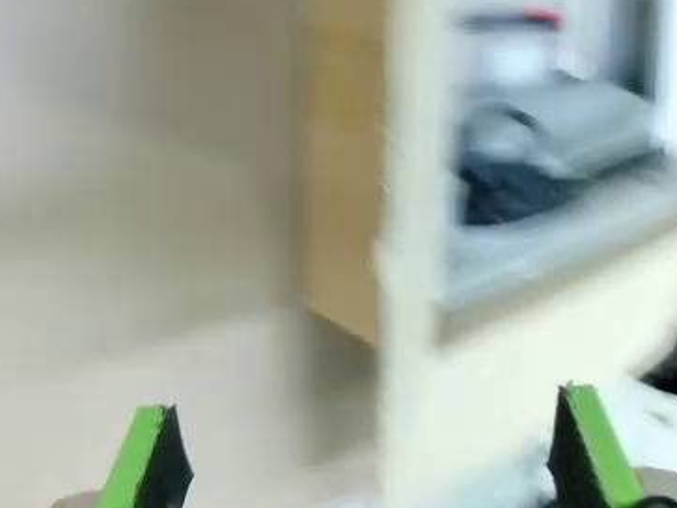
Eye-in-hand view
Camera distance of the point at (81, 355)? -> 327 mm
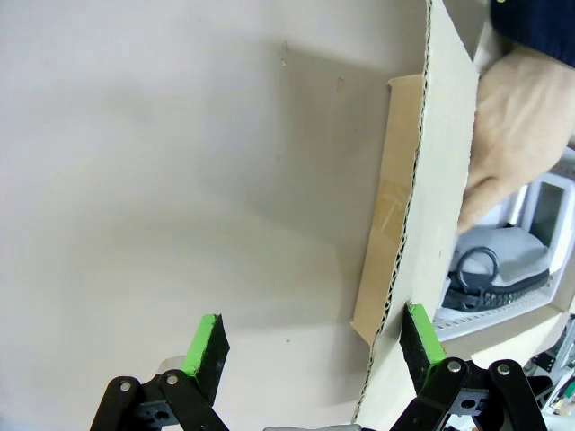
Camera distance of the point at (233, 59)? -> 232 mm
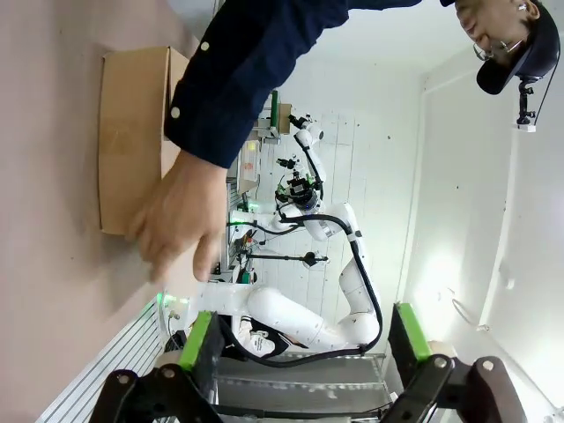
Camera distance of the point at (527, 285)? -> 1652 mm
